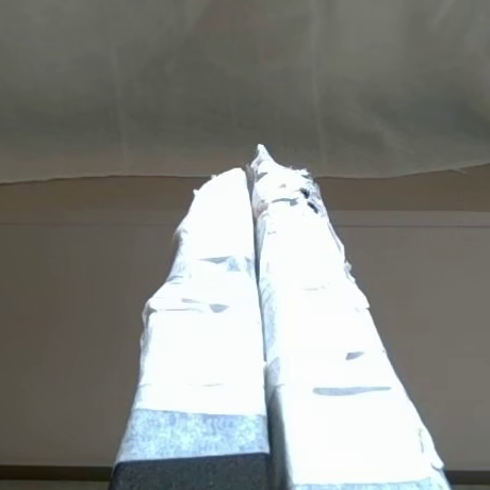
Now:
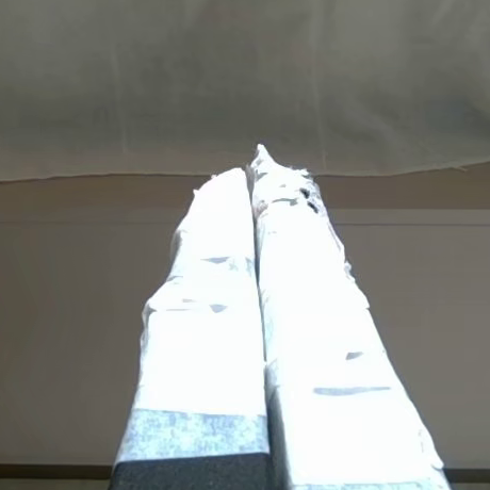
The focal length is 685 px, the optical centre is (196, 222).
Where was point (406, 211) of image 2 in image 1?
[406, 213]
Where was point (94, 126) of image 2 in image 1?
[95, 127]
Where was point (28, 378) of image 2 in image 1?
[28, 379]
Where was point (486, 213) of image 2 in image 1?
[485, 215]
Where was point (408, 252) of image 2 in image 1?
[408, 254]
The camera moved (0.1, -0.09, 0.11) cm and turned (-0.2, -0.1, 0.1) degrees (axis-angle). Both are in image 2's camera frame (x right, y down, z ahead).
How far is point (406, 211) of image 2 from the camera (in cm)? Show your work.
Same point in image 1: (406, 213)
Lens distortion: small
With the camera's turn undone = (406, 213) rotated by (0.2, 0.1, -0.1) degrees = (407, 210)
Shift in x = 407 - 406 = 1 px, too small to triangulate
Depth by eye ≈ 46.2 cm
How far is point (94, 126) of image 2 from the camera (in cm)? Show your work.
Same point in image 1: (95, 127)
Lens distortion: small
With the camera's turn undone = (95, 127) rotated by (0.2, 0.1, -0.1) degrees = (96, 125)
Shift in x = 96 - 94 = 2 px, too small to triangulate
Depth by eye ≈ 49.4 cm
